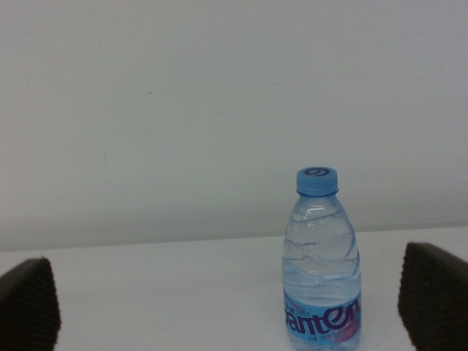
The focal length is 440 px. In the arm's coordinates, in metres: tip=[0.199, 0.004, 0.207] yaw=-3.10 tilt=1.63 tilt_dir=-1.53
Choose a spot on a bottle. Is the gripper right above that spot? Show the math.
Bottle: at (321, 254)
Where the gripper would land: below the image
Error right in the image ≈ 0.069 m
Error up in the image ≈ 0.207 m
Image right, in the arm's axes = (cos(yaw), sin(yaw)) = (cos(-3.10), sin(-3.10)) = (-0.999, -0.042)
Image up, in the arm's axes = (-sin(yaw), cos(yaw)) = (0.042, -0.999)
Move = error right * image right + error up * image up = 0.069 * (-0.999, -0.042) + 0.207 * (0.042, -0.999) = (-0.060, -0.210) m
Goal = tip + move = (0.199, 0.004) + (-0.060, -0.210) = (0.139, -0.206) m
Distance to move = sqrt((-0.060)^2 + (-0.210)^2) = 0.218 m
Lined up (within 0.02 m)? 0.218 >= 0.02, so no
